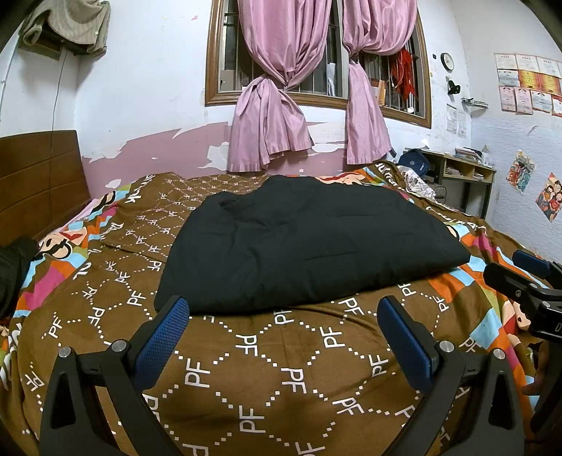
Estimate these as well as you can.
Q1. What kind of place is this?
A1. It looks like a bedroom with worn, partly painted walls.

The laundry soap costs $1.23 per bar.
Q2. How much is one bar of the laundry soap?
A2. $1.23 per bar

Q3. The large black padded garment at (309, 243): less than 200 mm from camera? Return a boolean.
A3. False

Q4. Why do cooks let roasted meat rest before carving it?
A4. So it keeps more of its juices

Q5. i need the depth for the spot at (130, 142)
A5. 1031 mm.

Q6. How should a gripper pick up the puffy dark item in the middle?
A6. Pinch a fold and lift slowly

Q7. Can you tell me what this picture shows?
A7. A puffy black item lies on a brown patterned blanket, with dark gripper fingers in front and pink curtains hanging at a window behind.

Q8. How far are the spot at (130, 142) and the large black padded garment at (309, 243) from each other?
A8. 1298 mm.

